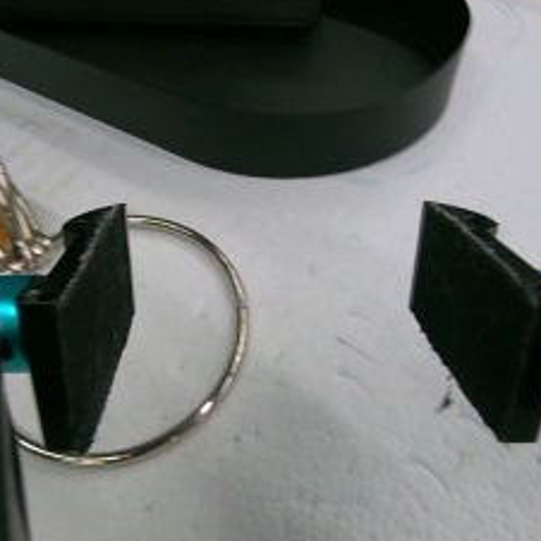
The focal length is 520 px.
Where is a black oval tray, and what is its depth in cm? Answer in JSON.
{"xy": [307, 118], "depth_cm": 18.0}
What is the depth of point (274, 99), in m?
0.234
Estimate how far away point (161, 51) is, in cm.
26.6
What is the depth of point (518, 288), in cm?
7.6
